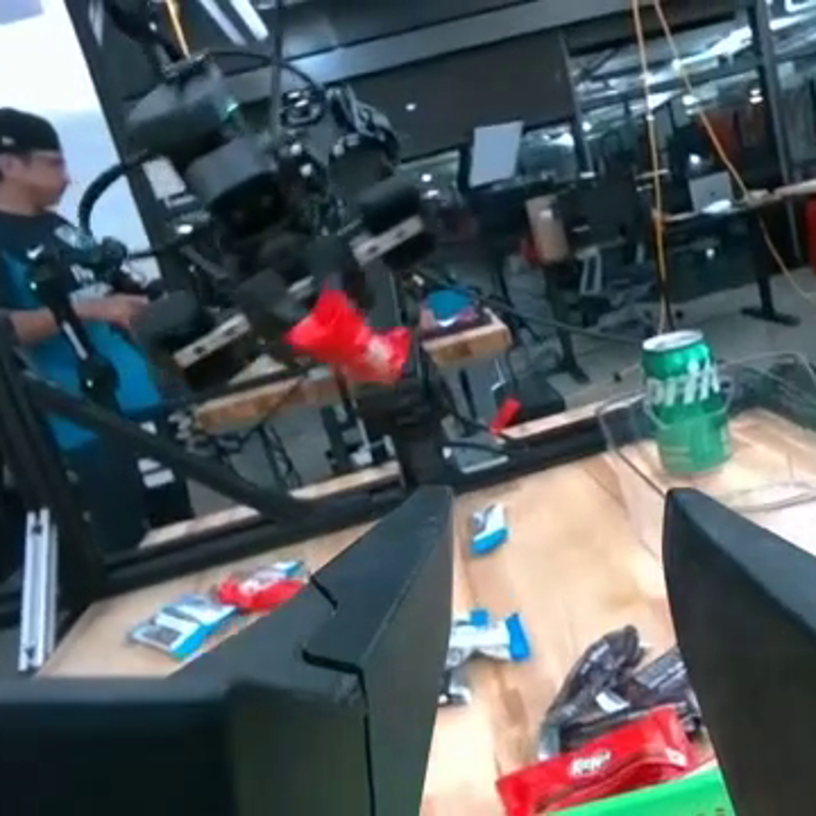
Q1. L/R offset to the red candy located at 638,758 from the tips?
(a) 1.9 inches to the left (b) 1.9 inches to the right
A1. b

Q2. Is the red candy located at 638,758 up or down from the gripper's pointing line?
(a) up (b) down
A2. b

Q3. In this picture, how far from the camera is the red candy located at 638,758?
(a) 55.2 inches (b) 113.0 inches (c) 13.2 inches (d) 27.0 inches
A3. c

